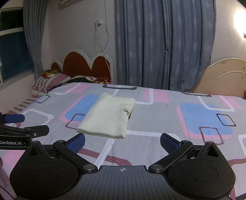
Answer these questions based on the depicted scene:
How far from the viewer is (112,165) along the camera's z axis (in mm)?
299

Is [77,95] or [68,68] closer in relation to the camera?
[77,95]

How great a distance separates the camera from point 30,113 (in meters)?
0.52

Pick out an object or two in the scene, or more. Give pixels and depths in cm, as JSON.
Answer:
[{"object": "cream garment", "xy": [108, 117], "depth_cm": 47.8}]

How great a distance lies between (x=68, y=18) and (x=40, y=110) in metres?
2.00

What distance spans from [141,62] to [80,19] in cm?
134.3

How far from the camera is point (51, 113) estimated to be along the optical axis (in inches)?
21.23

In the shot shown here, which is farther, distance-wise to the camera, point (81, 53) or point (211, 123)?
point (81, 53)

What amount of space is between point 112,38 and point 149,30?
1.954 feet

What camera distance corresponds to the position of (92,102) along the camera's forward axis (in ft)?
2.08

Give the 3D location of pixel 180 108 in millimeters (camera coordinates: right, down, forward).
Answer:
(303, 13, 548)

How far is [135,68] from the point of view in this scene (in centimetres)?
155.8

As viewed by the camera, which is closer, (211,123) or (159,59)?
(211,123)

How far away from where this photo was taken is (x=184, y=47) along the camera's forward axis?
121.1 cm

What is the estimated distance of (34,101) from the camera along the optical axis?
2.064 feet

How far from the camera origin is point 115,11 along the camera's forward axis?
4.175 feet

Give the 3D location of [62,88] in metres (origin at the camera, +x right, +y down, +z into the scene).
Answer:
(-0.483, -0.145, 0.817)

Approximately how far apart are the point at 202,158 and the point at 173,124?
1.393ft
